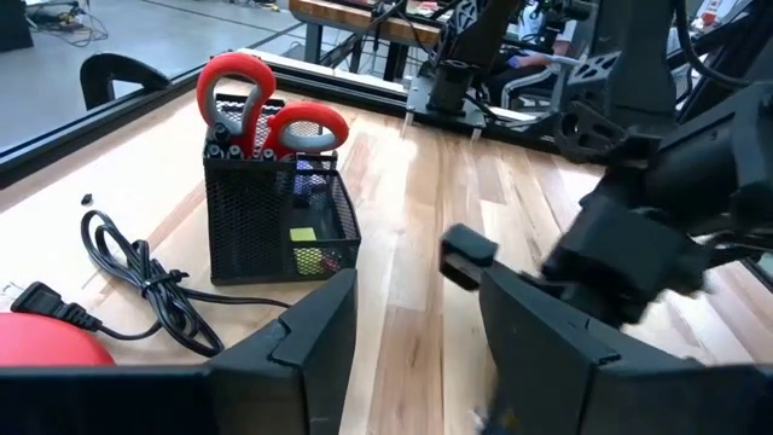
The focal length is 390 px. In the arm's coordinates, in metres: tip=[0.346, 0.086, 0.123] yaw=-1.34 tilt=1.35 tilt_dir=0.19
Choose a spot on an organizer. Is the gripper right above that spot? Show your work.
Organizer: at (280, 210)
Where the gripper would land: below the image
Offset right in the image: about -0.069 m
Offset up in the image: about 0.134 m
Image right, in the arm's axes = (cos(yaw), sin(yaw)) = (cos(-1.34), sin(-1.34)) = (0.229, -0.973)
Image up, in the arm's axes = (-sin(yaw), cos(yaw)) = (0.973, 0.229)
Move = offset right * image right + offset up * image up = -0.069 * (0.229, -0.973) + 0.134 * (0.973, 0.229) = (0.115, 0.098) m
Goal = tip + move = (0.346, 0.086) + (0.115, 0.098) = (0.461, 0.184) m
Distance to move = sqrt(0.115^2 + 0.098^2) = 0.151 m
Lined up (within 0.02 m)? 0.151 >= 0.02, so no
